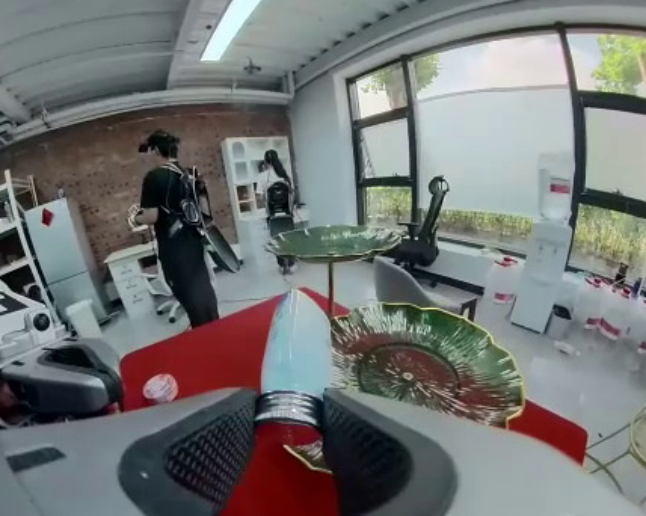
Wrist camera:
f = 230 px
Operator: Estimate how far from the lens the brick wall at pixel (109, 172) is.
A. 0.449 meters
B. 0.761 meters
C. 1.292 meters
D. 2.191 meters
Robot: D. 2.191 meters
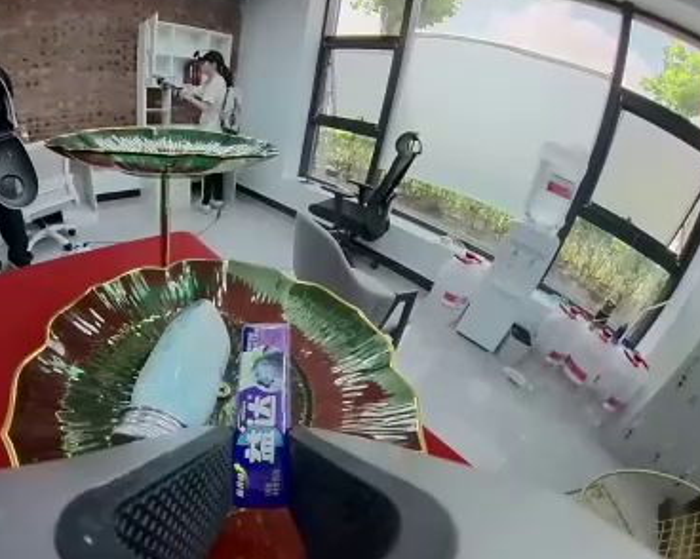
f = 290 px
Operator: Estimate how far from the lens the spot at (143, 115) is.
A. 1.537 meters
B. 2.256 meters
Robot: B. 2.256 meters
